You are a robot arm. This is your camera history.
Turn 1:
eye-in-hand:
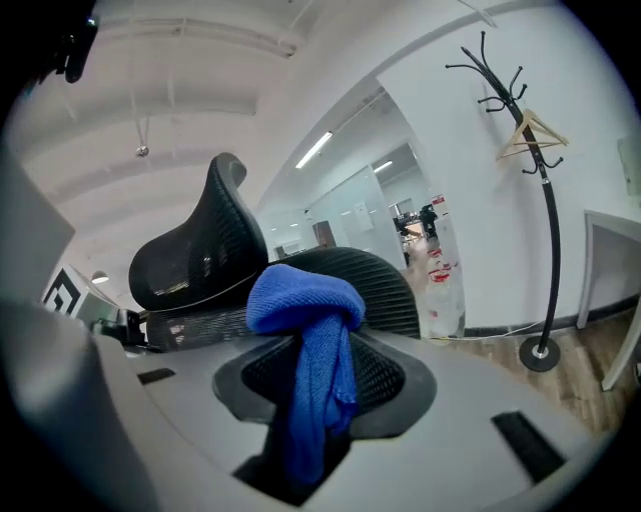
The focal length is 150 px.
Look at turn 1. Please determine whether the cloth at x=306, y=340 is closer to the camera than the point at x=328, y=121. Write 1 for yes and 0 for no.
1

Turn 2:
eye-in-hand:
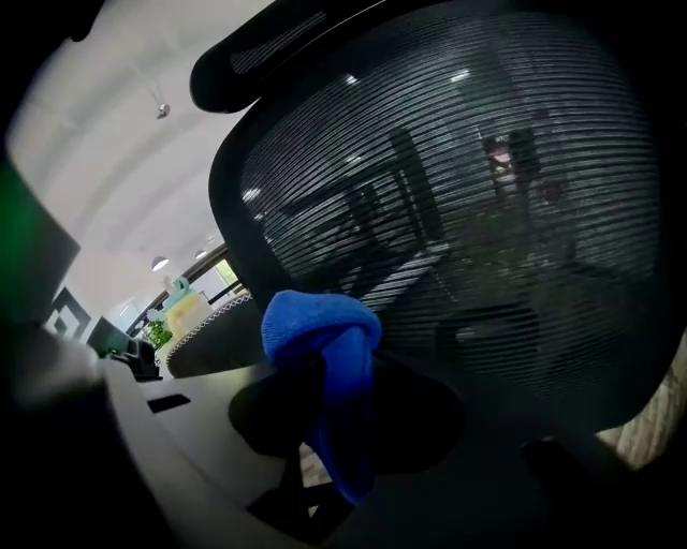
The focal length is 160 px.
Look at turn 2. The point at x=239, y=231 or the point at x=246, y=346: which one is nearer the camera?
The point at x=239, y=231.

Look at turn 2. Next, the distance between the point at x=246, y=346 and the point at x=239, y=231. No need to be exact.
0.21 m

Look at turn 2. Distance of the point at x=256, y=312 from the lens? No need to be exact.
Roughly 0.26 m.

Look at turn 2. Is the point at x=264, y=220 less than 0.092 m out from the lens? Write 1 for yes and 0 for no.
0

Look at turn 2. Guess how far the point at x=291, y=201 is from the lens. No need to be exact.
I'd say 0.14 m.

